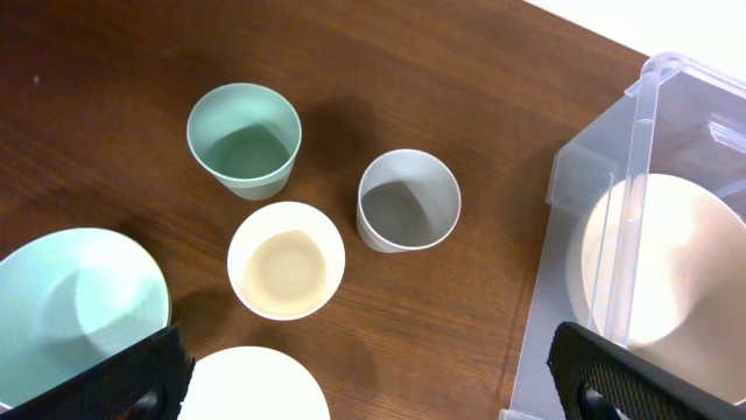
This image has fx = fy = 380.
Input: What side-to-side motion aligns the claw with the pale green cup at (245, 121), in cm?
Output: Left by 10.6cm.
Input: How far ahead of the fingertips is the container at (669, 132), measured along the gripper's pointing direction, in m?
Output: 0.276m.
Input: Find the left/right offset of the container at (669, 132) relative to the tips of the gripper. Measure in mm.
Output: Right by 277mm.
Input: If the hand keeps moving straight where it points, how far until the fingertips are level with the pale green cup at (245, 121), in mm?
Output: 243mm.
